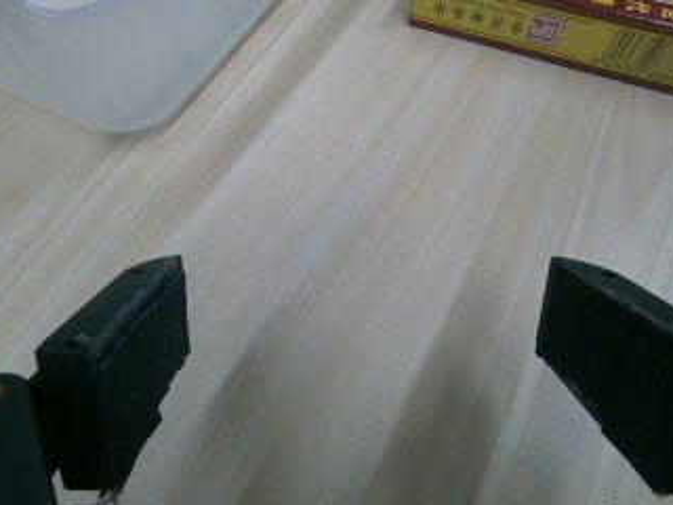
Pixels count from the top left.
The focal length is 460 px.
Along the camera's viewing axis, the point at x=402, y=114 is 161 mm out.
Along the camera's viewing axis, the point at x=438, y=131 is 158 mm out.
Along the camera's viewing axis, the point at x=255, y=232 is 139 mm out.
